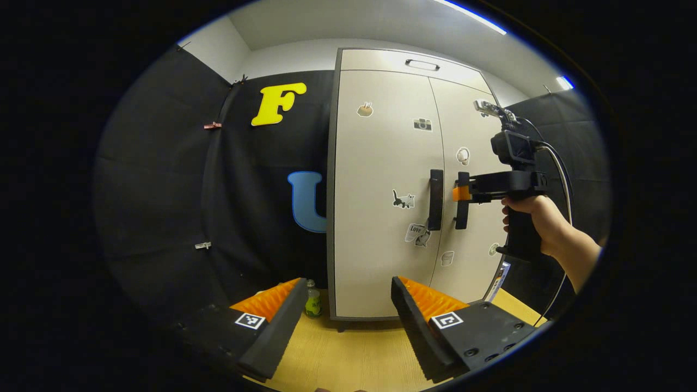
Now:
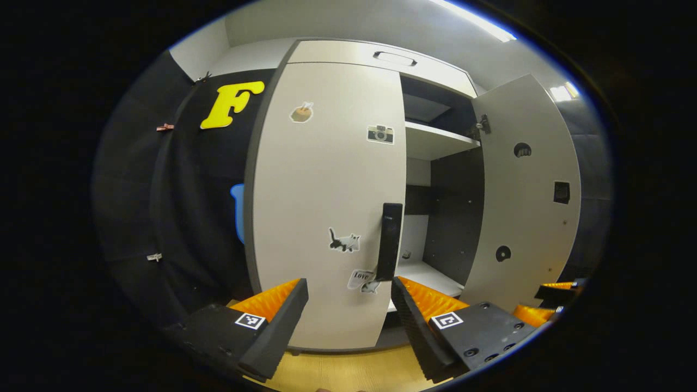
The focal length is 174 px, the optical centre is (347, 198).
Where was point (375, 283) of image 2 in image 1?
[426, 236]
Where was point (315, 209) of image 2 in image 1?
[382, 177]
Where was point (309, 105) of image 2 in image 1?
[369, 104]
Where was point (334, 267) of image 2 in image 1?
[395, 223]
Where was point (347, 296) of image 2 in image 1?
[404, 249]
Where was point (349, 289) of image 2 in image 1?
[406, 242]
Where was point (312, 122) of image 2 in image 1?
[374, 116]
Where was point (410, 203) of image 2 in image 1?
hidden
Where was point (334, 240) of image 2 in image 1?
[396, 199]
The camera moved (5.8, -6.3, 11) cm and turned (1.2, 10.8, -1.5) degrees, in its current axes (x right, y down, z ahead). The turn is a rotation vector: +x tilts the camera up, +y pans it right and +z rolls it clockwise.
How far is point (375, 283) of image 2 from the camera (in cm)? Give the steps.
Match in image 1: (426, 236)
Lens distortion: too large to triangulate
Depth: about 29.0 cm
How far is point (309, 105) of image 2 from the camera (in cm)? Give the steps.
Match in image 1: (369, 104)
Lens distortion: too large to triangulate
Depth: about 26.5 cm
